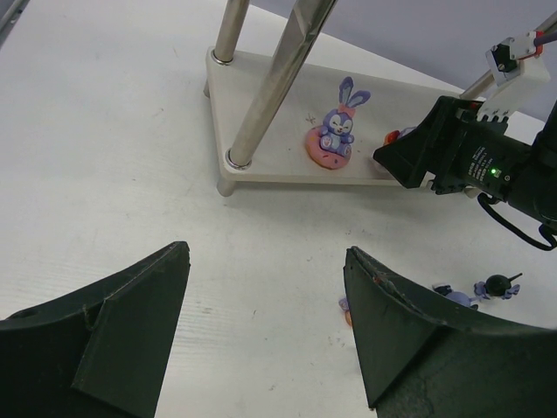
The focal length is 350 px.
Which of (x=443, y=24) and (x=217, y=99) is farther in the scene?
(x=443, y=24)

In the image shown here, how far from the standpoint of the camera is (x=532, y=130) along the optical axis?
83.6 centimetres

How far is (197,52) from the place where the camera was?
1.720ft

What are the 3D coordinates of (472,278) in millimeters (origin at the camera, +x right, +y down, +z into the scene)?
(302, 108, 530)

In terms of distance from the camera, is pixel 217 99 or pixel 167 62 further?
pixel 167 62

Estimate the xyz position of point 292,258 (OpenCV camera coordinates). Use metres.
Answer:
(0.017, 0.062, 0.429)

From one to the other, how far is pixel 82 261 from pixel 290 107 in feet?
0.998

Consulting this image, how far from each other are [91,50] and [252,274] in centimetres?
36.6

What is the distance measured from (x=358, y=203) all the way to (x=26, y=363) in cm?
48.5

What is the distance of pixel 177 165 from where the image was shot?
1.400 feet

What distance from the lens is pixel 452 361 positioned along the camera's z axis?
59 millimetres

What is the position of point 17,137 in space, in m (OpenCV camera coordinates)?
(-0.284, -0.077, 0.368)

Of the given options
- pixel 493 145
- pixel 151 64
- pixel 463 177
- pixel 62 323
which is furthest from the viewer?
pixel 151 64

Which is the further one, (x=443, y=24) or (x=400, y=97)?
(x=443, y=24)

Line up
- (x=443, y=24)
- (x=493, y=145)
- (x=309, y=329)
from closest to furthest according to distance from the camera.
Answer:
(x=493, y=145)
(x=309, y=329)
(x=443, y=24)

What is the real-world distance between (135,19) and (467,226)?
622 millimetres

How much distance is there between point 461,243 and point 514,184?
28.2 cm

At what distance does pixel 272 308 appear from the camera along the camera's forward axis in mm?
390

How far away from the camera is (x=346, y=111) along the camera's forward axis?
16.08 inches

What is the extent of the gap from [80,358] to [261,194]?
39.0 centimetres

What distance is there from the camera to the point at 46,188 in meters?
0.357

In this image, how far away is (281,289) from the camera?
1.329 ft

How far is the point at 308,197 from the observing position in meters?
0.481
